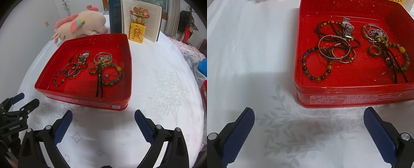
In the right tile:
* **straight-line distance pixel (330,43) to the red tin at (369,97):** 13.8 cm
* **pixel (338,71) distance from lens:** 22.1 cm
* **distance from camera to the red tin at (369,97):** 15.8 cm
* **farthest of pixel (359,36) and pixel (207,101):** pixel (359,36)
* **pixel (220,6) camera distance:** 35.2 cm
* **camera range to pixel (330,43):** 25.0 cm
